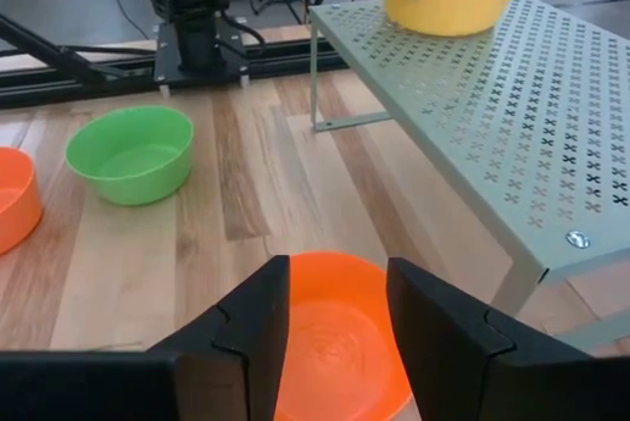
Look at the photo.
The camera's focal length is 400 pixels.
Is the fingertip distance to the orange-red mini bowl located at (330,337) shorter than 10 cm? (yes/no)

no

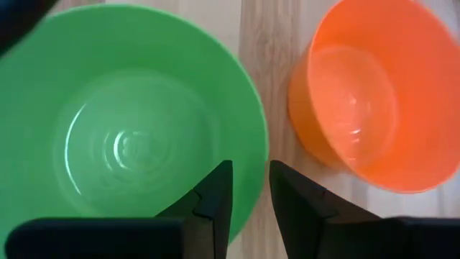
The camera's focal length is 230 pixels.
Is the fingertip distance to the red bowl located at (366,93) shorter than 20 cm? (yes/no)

yes

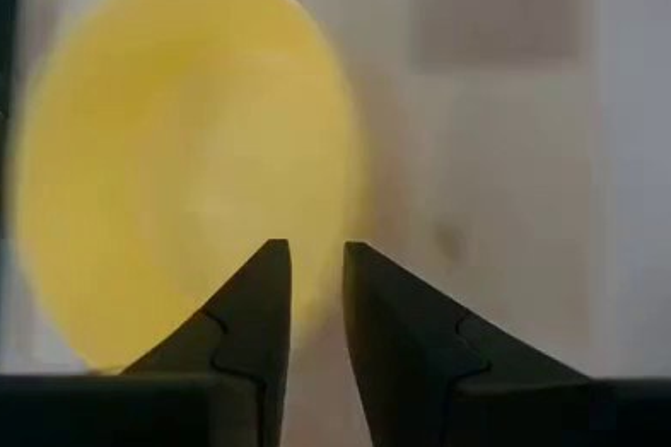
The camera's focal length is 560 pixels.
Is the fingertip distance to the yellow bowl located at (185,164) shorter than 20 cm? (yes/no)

yes

